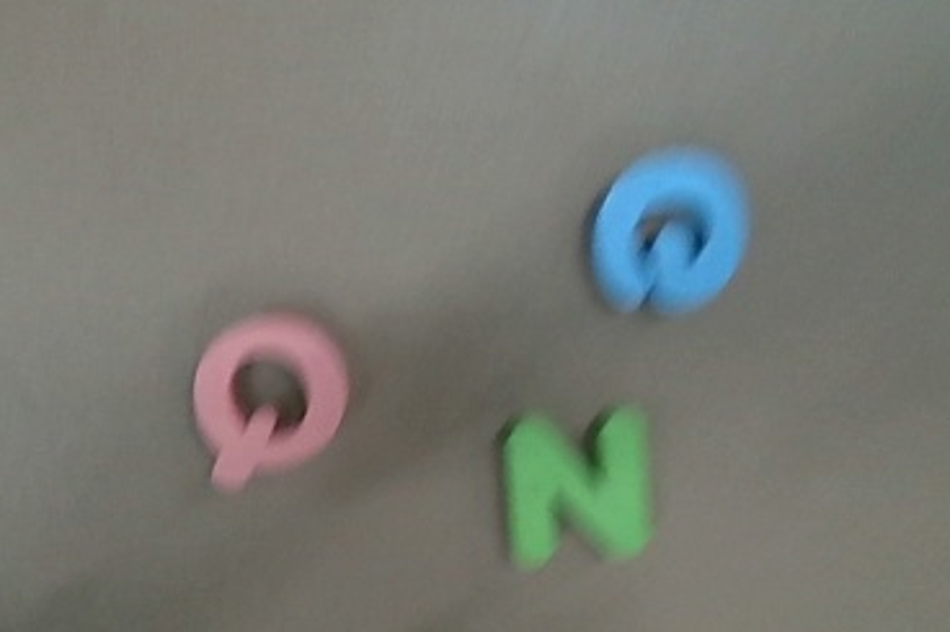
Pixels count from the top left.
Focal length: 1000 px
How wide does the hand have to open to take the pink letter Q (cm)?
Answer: Roughly 3.5 cm
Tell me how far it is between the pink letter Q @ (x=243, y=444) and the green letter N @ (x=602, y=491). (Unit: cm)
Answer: Roughly 7.8 cm
